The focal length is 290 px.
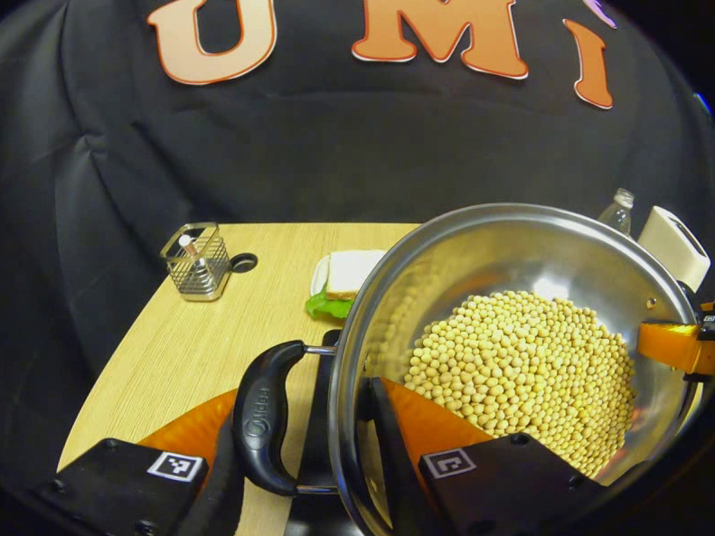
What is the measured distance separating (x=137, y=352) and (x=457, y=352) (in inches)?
15.96

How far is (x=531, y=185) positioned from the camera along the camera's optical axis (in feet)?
1.727

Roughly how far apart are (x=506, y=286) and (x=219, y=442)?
21.4cm

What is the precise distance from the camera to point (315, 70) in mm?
372

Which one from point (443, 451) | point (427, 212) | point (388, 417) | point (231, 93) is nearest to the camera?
point (443, 451)

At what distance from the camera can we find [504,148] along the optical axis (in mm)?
466

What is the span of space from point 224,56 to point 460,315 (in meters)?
0.557

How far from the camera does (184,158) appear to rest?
0.484 metres

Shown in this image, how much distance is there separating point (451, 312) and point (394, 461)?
142 millimetres

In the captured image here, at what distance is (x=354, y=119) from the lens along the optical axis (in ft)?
1.448

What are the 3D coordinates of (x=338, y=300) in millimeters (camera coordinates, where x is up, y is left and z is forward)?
(-50, 25, 386)

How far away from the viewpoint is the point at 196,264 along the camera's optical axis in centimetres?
38.0

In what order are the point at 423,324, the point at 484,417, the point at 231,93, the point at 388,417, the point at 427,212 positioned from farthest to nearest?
the point at 427,212, the point at 231,93, the point at 423,324, the point at 484,417, the point at 388,417

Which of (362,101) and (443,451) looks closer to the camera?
(443,451)

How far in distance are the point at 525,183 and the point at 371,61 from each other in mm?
414

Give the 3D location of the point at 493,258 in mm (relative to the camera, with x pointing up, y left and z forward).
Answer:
(7, -102, 200)

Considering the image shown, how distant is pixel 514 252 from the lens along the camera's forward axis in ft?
0.656

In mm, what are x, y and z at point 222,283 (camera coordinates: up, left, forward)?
(-30, 212, 421)

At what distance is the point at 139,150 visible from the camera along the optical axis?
17.67 inches

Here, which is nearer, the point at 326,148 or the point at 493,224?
the point at 493,224

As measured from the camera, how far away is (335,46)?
0.339 metres

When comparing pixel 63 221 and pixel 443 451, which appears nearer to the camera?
pixel 443 451

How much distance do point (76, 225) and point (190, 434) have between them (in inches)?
25.44
